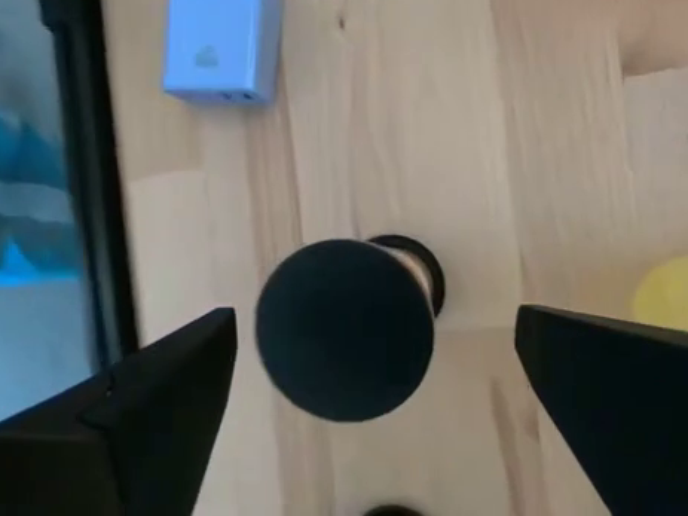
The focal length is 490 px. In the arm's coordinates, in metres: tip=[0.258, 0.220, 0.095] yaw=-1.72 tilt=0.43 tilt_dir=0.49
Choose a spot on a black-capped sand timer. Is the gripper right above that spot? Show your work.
Black-capped sand timer: pixel (346, 326)
Where the gripper would land: (381, 329)
Error right in the image ~ -0.006 m
Error up in the image ~ 0.001 m
Image right, in the arm's axes = (cos(yaw), sin(yaw)) = (cos(-1.72), sin(-1.72)) = (-0.149, -0.989)
Image up, in the arm's axes = (-sin(yaw), cos(yaw)) = (0.989, -0.149)
Move = error right * image right + error up * image up = -0.006 * (-0.149, -0.989) + 0.001 * (0.989, -0.149) = (0.002, 0.006) m
Target = tip + move = (0.258, 0.220) + (0.002, 0.006) = (0.260, 0.226) m
Distance to move = sqrt(0.002**2 + 0.006**2) = 0.006 m
Lined up (within 0.02 m)? 0.006 < 0.02, so yes
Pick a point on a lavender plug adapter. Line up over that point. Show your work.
Lavender plug adapter: pixel (220, 36)
Where the gripper would land: (381, 329)
Error right in the image ~ -0.082 m
Error up in the image ~ 0.106 m
Image right, in the arm's axes = (cos(yaw), sin(yaw)) = (cos(-1.72), sin(-1.72)) = (-0.149, -0.989)
Image up, in the arm's axes = (-sin(yaw), cos(yaw)) = (0.989, -0.149)
Move = error right * image right + error up * image up = -0.082 * (-0.149, -0.989) + 0.106 * (0.989, -0.149) = (0.117, 0.065) m
Target = tip + move = (0.258, 0.220) + (0.117, 0.065) = (0.375, 0.285) m
Distance to move = sqrt(0.117**2 + 0.065**2) = 0.134 m
Lined up already (within 0.02 m)? 0.134 >= 0.02, so no
